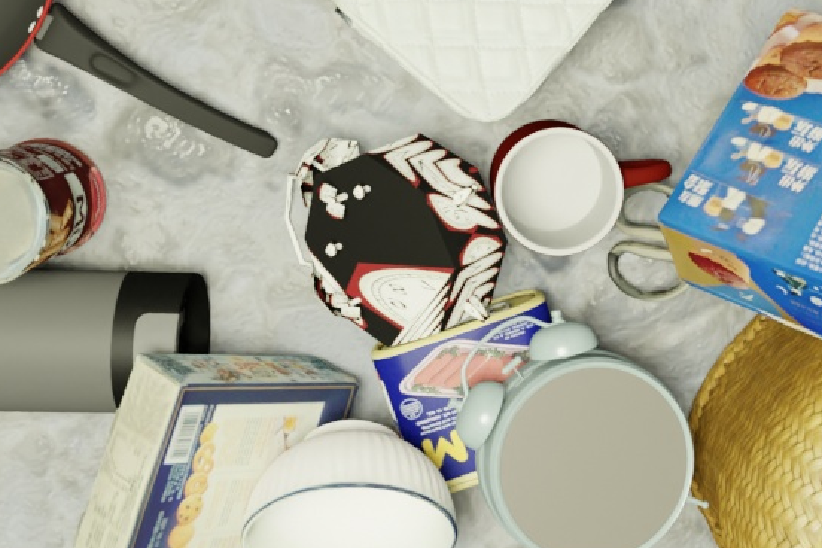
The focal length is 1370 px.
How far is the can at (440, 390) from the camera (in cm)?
82.6
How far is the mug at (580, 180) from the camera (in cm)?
80.6
